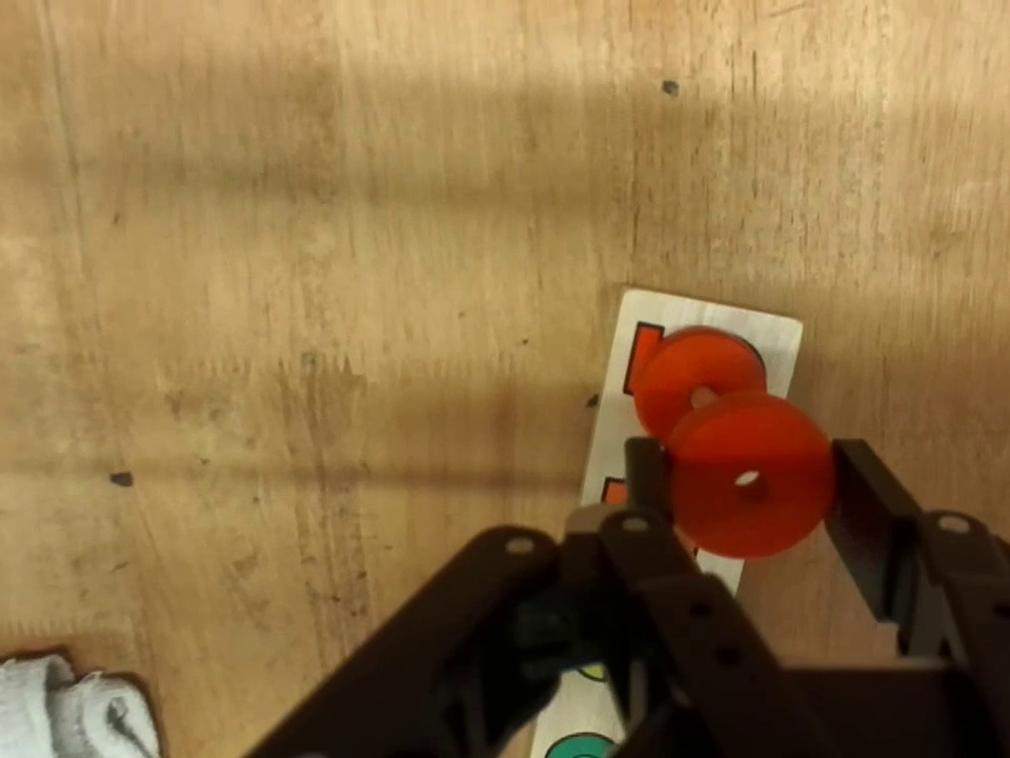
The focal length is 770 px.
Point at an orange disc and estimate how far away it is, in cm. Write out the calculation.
Location: (753, 477)
Edge pixels: (744, 393), (758, 556)
Apparent size = sqrt((758 - 744)^2 + (556 - 393)^2) = 164 px
Actual size: about 3.4 cm
Distance from the camera = focal length * actual size / apparent size = 770 * 3.4 / 164 = 16.0 cm
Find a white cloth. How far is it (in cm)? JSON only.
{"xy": [14, 709], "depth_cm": 22.8}
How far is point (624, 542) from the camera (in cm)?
12.1
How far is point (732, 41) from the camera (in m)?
0.213
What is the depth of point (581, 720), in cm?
25.8
